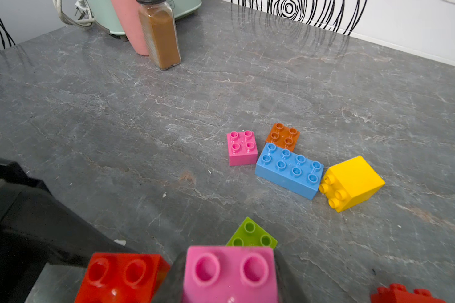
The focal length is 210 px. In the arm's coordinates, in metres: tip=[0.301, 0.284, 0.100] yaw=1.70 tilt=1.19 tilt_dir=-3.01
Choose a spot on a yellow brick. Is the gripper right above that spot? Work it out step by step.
Yellow brick: at (350, 182)
Spot straight below the gripper: (229, 261)
Gap right in the image ≈ 0.110 m
Gap up in the image ≈ 0.076 m
Image right, in the arm's axes = (cos(yaw), sin(yaw)) = (cos(1.70), sin(1.70)) = (-0.129, 0.992)
Image up, in the arm's axes = (-sin(yaw), cos(yaw)) = (-0.992, -0.129)
Move = gap right × image right + gap up × image up = 0.110 × (-0.129, 0.992) + 0.076 × (-0.992, -0.129) = (-0.090, 0.099) m
Goal = tip + move = (0.301, 0.284) + (-0.090, 0.099) = (0.211, 0.383) m
Length of the move = √((-0.090)² + 0.099²) = 0.134 m
Lined up (within 0.02 m)? 0.134 ≥ 0.02, so no
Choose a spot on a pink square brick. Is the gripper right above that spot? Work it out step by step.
Pink square brick: at (229, 282)
Spot straight below the gripper: (229, 261)
Gap right in the image ≈ 0.000 m
Gap up in the image ≈ -0.012 m
Image right, in the arm's axes = (cos(yaw), sin(yaw)) = (cos(1.70), sin(1.70)) = (-0.129, 0.992)
Image up, in the arm's axes = (-sin(yaw), cos(yaw)) = (-0.992, -0.129)
Move = gap right × image right + gap up × image up = 0.000 × (-0.129, 0.992) + (-0.012) × (-0.992, -0.129) = (0.012, 0.002) m
Goal = tip + move = (0.301, 0.284) + (0.012, 0.002) = (0.313, 0.286) m
Length of the move = √(0.012² + 0.002²) = 0.012 m
Lined up (within 0.02 m)? 0.012 < 0.02, so yes
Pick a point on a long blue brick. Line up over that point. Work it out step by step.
Long blue brick: at (297, 173)
Spot straight below the gripper: (229, 261)
Gap right in the image ≈ 0.066 m
Gap up in the image ≈ 0.092 m
Image right, in the arm's axes = (cos(yaw), sin(yaw)) = (cos(1.70), sin(1.70)) = (-0.129, 0.992)
Image up, in the arm's axes = (-sin(yaw), cos(yaw)) = (-0.992, -0.129)
Move = gap right × image right + gap up × image up = 0.066 × (-0.129, 0.992) + 0.092 × (-0.992, -0.129) = (-0.100, 0.054) m
Goal = tip + move = (0.301, 0.284) + (-0.100, 0.054) = (0.201, 0.338) m
Length of the move = √((-0.100)² + 0.054²) = 0.114 m
Already lined up (within 0.02 m)? 0.114 ≥ 0.02, so no
